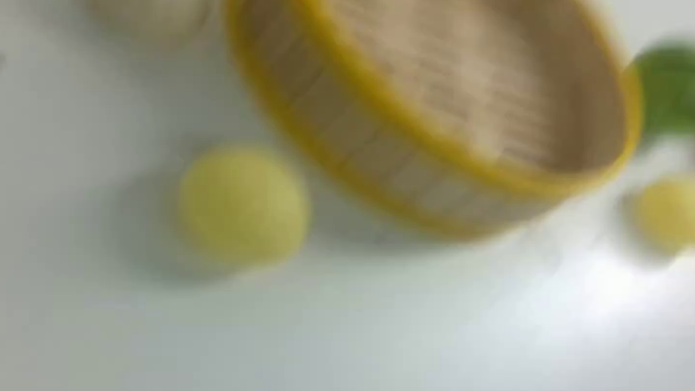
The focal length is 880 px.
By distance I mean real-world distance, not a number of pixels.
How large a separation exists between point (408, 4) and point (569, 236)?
6.22 inches

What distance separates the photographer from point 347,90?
0.376m

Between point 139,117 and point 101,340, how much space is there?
0.106m

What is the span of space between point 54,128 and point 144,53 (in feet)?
0.213

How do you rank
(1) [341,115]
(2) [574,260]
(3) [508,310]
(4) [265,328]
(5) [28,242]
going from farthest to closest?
(2) [574,260], (3) [508,310], (1) [341,115], (4) [265,328], (5) [28,242]

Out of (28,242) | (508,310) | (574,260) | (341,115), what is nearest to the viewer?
(28,242)

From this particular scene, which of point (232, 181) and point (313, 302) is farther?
point (313, 302)

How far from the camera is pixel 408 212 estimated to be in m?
0.411

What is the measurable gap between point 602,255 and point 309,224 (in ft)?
0.652

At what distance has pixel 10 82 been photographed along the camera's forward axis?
352 mm

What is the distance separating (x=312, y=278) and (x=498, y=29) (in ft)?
0.736

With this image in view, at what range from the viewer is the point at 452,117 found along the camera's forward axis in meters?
0.452

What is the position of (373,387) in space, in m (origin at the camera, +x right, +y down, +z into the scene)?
(0.011, 0.081, 0.364)

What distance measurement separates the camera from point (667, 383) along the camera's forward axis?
473 millimetres

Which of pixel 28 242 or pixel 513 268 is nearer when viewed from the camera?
pixel 28 242

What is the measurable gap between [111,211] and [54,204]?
21mm

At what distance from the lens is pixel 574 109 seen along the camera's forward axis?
519 mm

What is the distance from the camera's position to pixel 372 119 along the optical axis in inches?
14.81

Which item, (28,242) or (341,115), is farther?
(341,115)

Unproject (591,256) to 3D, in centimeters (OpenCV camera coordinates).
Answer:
(14.0, 3.5, 49.7)

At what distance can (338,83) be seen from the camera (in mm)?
378

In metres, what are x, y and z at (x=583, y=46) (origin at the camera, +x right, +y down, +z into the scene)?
(0.140, -0.088, 0.524)

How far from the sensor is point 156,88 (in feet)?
1.282
